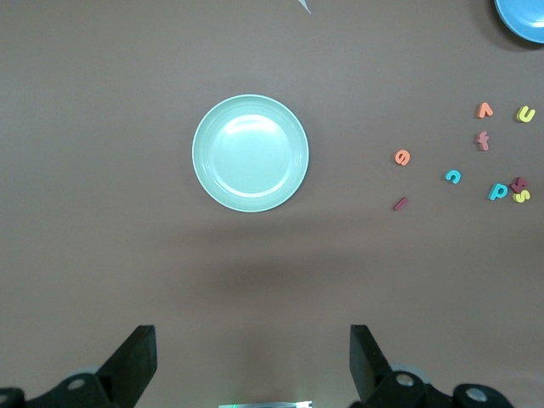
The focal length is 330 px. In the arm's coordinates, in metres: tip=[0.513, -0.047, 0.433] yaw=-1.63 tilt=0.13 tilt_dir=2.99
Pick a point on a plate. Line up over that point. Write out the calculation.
Plate: at (250, 144)
Where the gripper would land: (271, 190)
Gap right in the picture ≈ -0.035 m
Gap up in the picture ≈ 0.081 m
Picture right, in the arm's axes = (cos(yaw), sin(yaw)) = (cos(-1.63), sin(-1.63)) = (-0.059, -0.998)
Picture up, in the arm's axes = (-sin(yaw), cos(yaw)) = (0.998, -0.059)
Move = gap right * picture right + gap up * picture up = -0.035 * (-0.059, -0.998) + 0.081 * (0.998, -0.059) = (0.083, 0.030) m
Target = tip + move = (0.513, -0.047) + (0.083, 0.030) = (0.596, -0.017) m
Distance to move = sqrt(0.083^2 + 0.030^2) = 0.088 m
Lined up to begin with (within 0.02 m)? 0.088 >= 0.02, so no
